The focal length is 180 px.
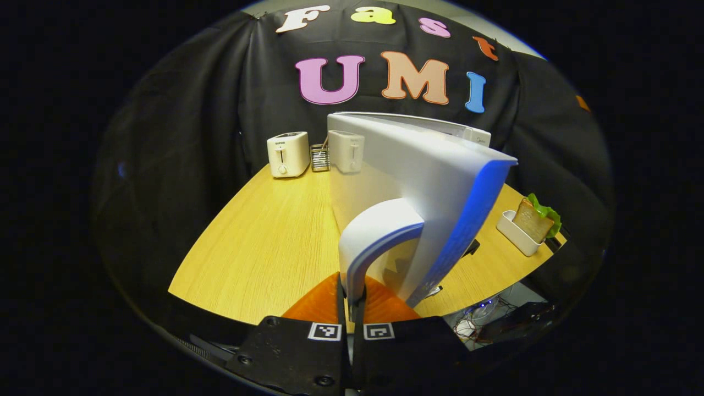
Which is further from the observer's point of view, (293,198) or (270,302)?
(293,198)

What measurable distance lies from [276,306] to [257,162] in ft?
2.615

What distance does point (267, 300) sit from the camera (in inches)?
8.13

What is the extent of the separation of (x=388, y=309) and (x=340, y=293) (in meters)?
0.034

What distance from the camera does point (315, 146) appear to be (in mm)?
641

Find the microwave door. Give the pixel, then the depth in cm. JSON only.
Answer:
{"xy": [440, 181], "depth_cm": 7.1}

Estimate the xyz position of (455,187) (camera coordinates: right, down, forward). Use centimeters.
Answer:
(4.3, -0.7, 6.4)

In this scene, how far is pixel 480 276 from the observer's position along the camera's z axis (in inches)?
8.95

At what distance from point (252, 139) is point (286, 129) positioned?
0.605ft

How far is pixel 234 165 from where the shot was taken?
2.290 feet

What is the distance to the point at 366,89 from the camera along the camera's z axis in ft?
2.034

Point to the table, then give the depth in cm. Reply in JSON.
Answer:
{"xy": [264, 237], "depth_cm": 33.4}

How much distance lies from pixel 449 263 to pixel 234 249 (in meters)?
0.368

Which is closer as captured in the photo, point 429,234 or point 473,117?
point 429,234

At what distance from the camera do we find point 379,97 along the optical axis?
2.109 ft

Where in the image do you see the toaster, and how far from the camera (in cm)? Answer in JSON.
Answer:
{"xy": [287, 154], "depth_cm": 54.6}

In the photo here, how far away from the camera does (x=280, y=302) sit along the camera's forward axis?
0.677ft

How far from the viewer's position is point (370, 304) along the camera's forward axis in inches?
3.64

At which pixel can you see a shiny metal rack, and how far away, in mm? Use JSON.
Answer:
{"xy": [319, 158], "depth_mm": 643}

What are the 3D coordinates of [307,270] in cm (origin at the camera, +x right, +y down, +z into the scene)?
(-7.5, 13.1, 26.8)
